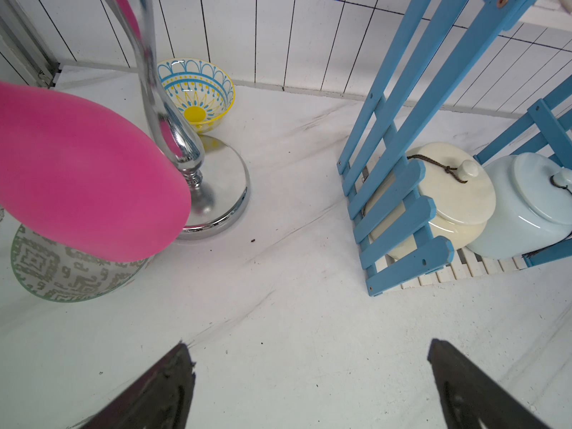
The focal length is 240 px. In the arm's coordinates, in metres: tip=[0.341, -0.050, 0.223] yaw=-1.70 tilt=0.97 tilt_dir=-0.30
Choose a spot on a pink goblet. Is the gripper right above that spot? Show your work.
Pink goblet: pixel (62, 167)
Where the gripper would land: (263, 349)
Offset right in the picture ≈ -0.114 m
Offset up in the picture ≈ 0.071 m
Picture right, in the arm's axes = (cos(yaw), sin(yaw)) = (cos(-1.70), sin(-1.70)) = (-0.129, -0.992)
Picture up, in the arm's axes = (-sin(yaw), cos(yaw)) = (0.992, -0.129)
Move = offset right × picture right + offset up × picture up = -0.114 × (-0.129, -0.992) + 0.071 × (0.992, -0.129) = (0.085, 0.104) m
Goal = tip + move = (0.341, -0.050) + (0.085, 0.104) = (0.426, 0.054) m
Distance to move = √(0.085² + 0.104²) = 0.134 m
Lined up (within 0.02 m)? 0.134 ≥ 0.02, so no
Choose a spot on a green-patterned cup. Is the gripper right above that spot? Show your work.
Green-patterned cup: pixel (62, 267)
Where the gripper would land: (263, 349)
Offset right in the picture ≈ -0.208 m
Offset up in the picture ≈ 0.069 m
Picture right, in the arm's axes = (cos(yaw), sin(yaw)) = (cos(-1.70), sin(-1.70)) = (-0.129, -0.992)
Picture up, in the arm's axes = (-sin(yaw), cos(yaw)) = (0.992, -0.129)
Move = offset right × picture right + offset up × picture up = -0.208 × (-0.129, -0.992) + 0.069 × (0.992, -0.129) = (0.095, 0.197) m
Goal = tip + move = (0.341, -0.050) + (0.095, 0.197) = (0.436, 0.147) m
Distance to move = √(0.095² + 0.197²) = 0.219 m
Lined up (within 0.02 m)? 0.219 ≥ 0.02, so no
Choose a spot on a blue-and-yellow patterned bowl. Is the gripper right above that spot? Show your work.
Blue-and-yellow patterned bowl: pixel (194, 92)
Where the gripper would land: (263, 349)
Offset right in the picture ≈ -0.135 m
Offset up in the picture ≈ 0.335 m
Picture right, in the arm's axes = (cos(yaw), sin(yaw)) = (cos(-1.70), sin(-1.70)) = (-0.129, -0.992)
Picture up, in the arm's axes = (-sin(yaw), cos(yaw)) = (0.992, -0.129)
Move = offset right × picture right + offset up × picture up = -0.135 × (-0.129, -0.992) + 0.335 × (0.992, -0.129) = (0.350, 0.091) m
Goal = tip + move = (0.341, -0.050) + (0.350, 0.091) = (0.691, 0.041) m
Distance to move = √(0.350² + 0.091²) = 0.362 m
Lined up (within 0.02 m)? 0.362 ≥ 0.02, so no
